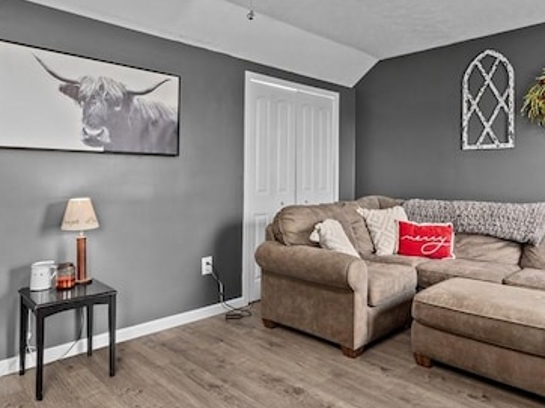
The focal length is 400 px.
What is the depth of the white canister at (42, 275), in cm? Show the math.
Endpoints: (42, 260), (42, 291)
Real span ~ 17.3 cm
Apparent span = 291 - 260 = 31 px
Distance from the camera = focal length * real span / apparent span = 400 * 17.3 / 31 = 223.2 cm
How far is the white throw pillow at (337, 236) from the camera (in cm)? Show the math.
Endpoints: (309, 238), (358, 252)
Real span ~ 37.1 cm
Apparent span = sqrt((358 - 309)**2 + (252 - 238)**2) = 51 px
Distance from the camera = focal length * real span / apparent span = 400 * 37.1 / 51 = 291.0 cm
